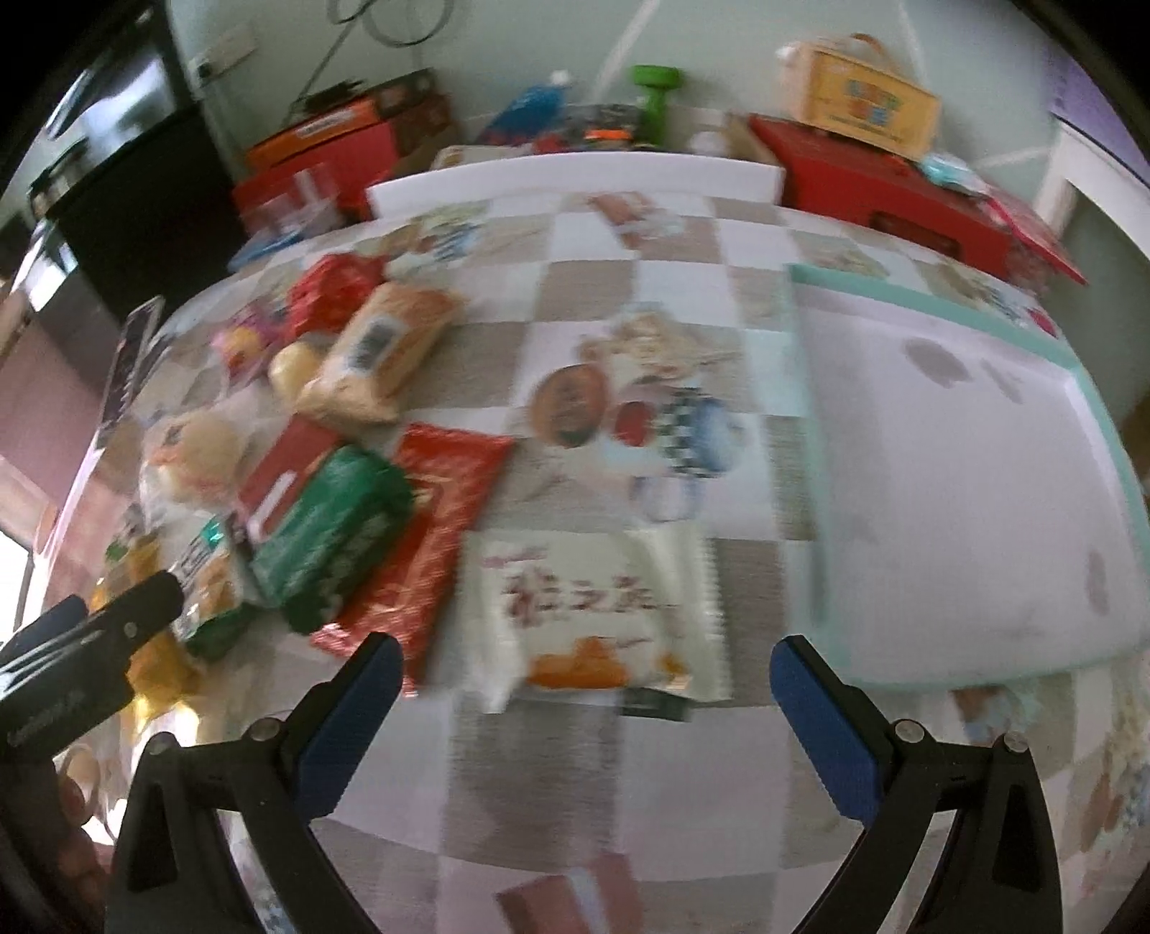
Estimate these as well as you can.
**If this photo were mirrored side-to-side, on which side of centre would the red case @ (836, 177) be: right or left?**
left

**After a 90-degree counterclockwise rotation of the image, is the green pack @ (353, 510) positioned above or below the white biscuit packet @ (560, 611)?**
below

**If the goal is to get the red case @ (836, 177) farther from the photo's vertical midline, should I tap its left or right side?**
left

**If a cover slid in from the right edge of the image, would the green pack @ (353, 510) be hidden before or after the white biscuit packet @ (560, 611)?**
after

